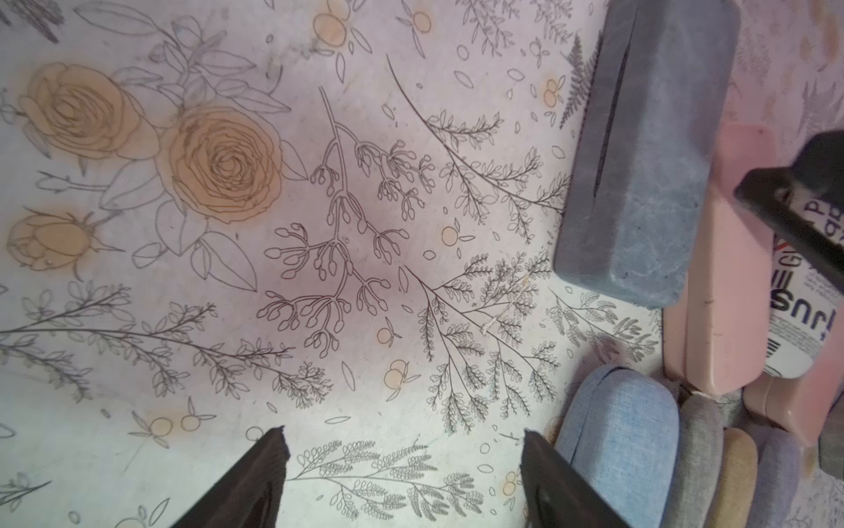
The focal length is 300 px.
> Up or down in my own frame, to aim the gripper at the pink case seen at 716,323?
Move down.
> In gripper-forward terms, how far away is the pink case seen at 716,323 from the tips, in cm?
8.9 centimetres forward.
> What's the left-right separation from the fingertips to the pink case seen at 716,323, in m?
Something like 0.192 metres right.
